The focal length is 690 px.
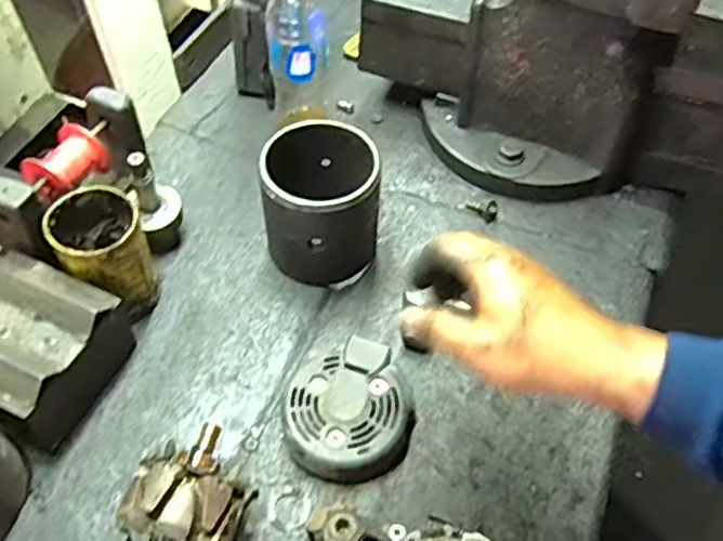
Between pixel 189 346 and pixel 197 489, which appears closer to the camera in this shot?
pixel 197 489

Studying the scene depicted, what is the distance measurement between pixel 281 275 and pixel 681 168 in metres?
0.425

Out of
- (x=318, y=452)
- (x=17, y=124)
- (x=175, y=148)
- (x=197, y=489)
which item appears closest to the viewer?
(x=197, y=489)

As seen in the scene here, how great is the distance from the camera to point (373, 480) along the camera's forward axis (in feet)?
1.892

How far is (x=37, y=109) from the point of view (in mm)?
1154

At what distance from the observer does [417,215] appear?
2.433ft

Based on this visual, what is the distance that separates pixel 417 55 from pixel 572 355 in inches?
17.89

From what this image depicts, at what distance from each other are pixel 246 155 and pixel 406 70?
8.08 inches

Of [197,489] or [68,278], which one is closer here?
[197,489]

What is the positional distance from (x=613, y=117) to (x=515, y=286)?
344 mm

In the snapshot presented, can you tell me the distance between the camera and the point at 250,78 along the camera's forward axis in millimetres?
832

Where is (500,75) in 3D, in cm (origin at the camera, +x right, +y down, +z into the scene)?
(14.1, -19.8, 70.0)

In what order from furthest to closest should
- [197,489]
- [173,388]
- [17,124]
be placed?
[17,124] → [173,388] → [197,489]

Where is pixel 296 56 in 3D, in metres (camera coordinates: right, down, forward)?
(-0.065, -0.213, 0.688)

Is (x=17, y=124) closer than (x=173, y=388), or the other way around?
(x=173, y=388)

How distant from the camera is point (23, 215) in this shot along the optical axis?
0.566m

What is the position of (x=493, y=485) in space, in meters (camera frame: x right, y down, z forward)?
(0.110, 0.179, 0.577)

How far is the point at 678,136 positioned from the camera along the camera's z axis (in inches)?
27.24

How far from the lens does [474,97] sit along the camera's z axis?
736 millimetres

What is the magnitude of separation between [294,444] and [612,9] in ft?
1.470

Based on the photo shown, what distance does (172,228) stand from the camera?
0.697 meters

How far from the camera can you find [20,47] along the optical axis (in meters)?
1.108

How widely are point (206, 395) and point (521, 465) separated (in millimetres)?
280
